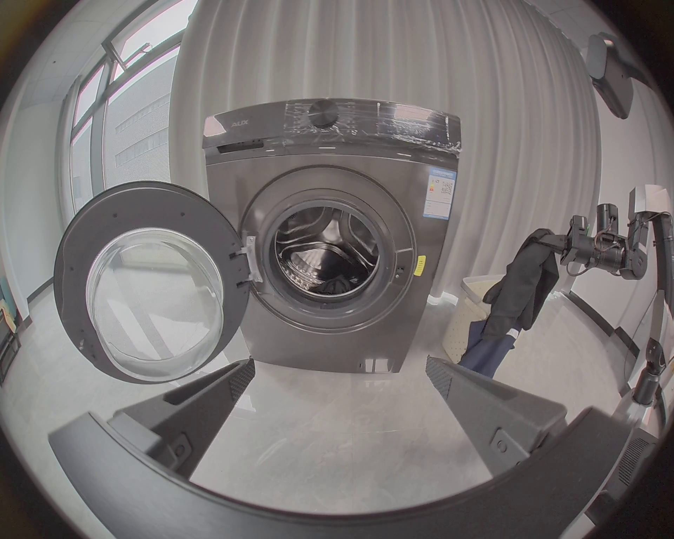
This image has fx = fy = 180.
Looking through the camera, the dark cloth @ x=337, y=285 is about 64 centimeters away.
In camera coordinates, the surface at x=417, y=359 has a depth of 71 centimeters.
Relative to the camera, the surface at x=381, y=309 sits at a depth of 50 centimeters.
The picture puts the surface at x=288, y=166 at a depth of 35 centimeters.
Seen from the camera, the surface at x=300, y=257 lies at a depth of 78 centimeters.
The picture puts the surface at x=374, y=349 at a depth of 57 centimeters.
Between the surface at x=351, y=113 and the surface at x=279, y=158, the nearer to the camera turns out to be the surface at x=351, y=113.
